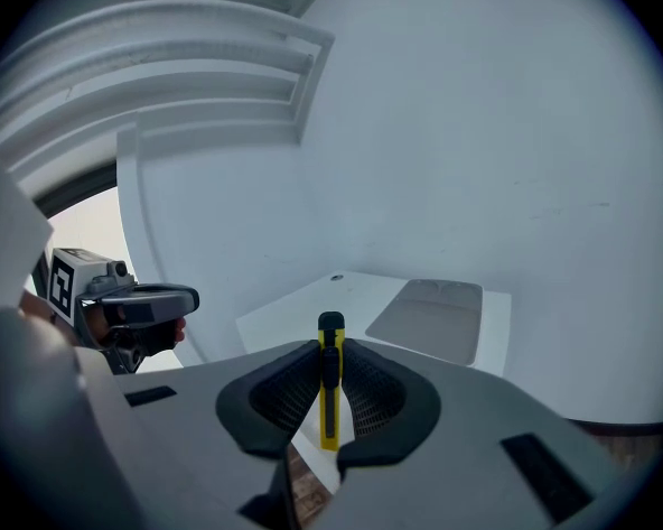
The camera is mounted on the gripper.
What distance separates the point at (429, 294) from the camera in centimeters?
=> About 35.9 centimeters
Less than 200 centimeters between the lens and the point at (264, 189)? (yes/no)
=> Yes
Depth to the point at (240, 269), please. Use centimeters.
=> About 82.5 centimeters
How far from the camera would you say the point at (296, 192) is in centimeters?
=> About 96.6 centimeters
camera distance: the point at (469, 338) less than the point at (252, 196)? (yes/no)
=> Yes
